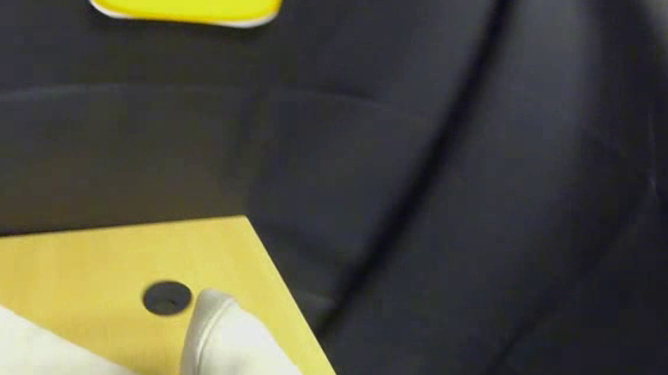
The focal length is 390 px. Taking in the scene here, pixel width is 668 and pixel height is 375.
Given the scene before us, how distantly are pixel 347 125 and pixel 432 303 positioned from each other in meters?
0.368

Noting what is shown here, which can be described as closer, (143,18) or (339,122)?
(143,18)

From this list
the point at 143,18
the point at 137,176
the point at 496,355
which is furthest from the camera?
the point at 496,355

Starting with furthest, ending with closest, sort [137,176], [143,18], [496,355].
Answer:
[496,355] > [137,176] > [143,18]

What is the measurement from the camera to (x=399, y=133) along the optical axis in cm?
55.7

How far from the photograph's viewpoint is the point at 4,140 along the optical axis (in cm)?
27.0

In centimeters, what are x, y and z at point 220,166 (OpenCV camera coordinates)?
(-14.2, -3.1, 46.2)

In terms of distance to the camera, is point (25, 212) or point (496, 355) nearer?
point (25, 212)

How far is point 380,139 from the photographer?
1.805 feet

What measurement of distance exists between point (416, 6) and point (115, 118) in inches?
15.22

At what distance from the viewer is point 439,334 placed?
2.100 ft

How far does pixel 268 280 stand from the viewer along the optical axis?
0.451 meters

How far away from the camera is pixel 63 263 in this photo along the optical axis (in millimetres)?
352

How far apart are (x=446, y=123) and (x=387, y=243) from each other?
24.6 centimetres

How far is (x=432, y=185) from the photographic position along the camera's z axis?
587 millimetres

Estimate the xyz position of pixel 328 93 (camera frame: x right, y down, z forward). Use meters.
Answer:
(-0.001, -0.130, 0.458)

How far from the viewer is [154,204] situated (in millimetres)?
450

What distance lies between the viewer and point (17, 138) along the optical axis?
0.278m

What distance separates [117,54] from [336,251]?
490 millimetres

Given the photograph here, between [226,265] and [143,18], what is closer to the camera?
[143,18]

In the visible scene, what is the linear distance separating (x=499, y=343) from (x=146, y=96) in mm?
715

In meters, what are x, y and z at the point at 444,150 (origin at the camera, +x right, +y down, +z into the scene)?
(0.175, -0.067, 0.572)

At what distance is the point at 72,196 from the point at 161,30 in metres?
0.247
